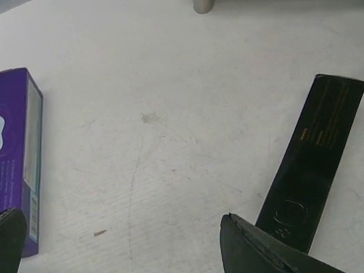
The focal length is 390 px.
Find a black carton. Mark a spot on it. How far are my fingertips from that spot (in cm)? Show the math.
Where the fingertips would meet: pixel (120, 221), depth ≈ 14.9 cm
Black carton: pixel (314, 162), depth ≈ 29.5 cm
Forward = object depth − fingertip depth = 29.5 − 14.9 = 14.6 cm
Right of the fingertips ≈ 14.3 cm
Down from the fingertips ≈ -2.8 cm
Total distance = √(forward² + right² + down²) = √(14.6² + 14.3² + (-2.8)²) = 20.6 cm
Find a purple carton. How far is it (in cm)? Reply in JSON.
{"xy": [13, 159], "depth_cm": 34.9}
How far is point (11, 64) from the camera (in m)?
0.475
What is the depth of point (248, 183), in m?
0.349
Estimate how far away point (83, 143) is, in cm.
40.2
